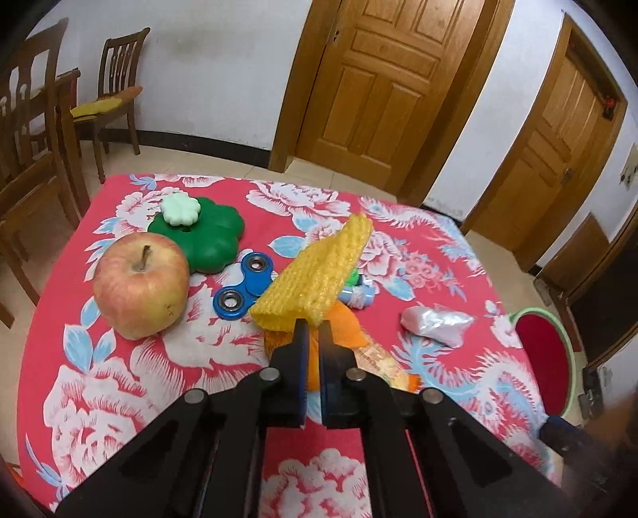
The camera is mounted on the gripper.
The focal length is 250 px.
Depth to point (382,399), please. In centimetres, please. 6.4
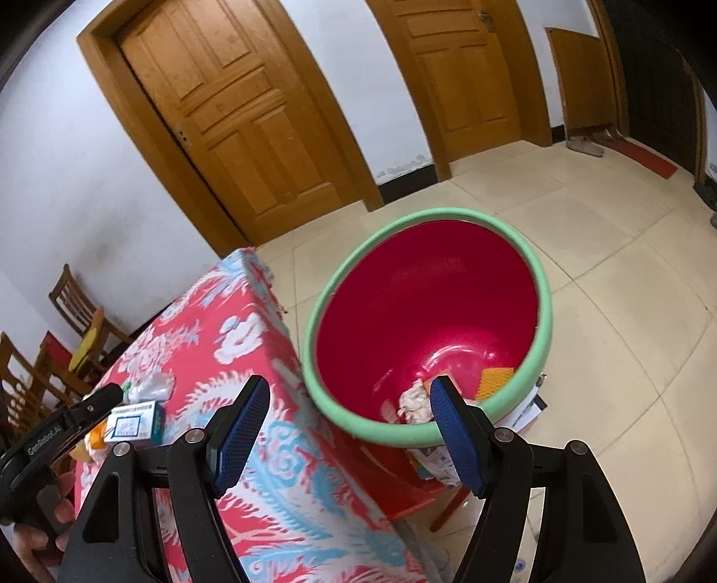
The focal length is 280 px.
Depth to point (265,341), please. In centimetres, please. 25.9
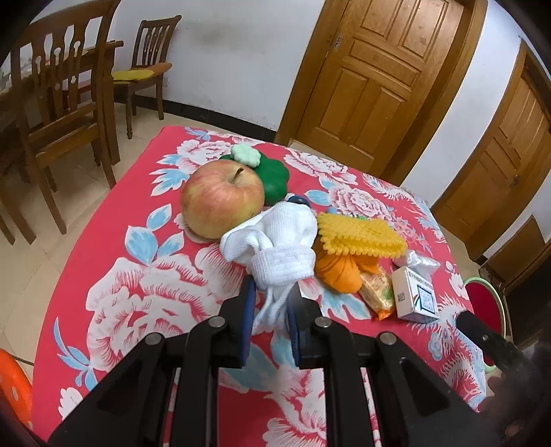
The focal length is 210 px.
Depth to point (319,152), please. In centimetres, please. 165.6
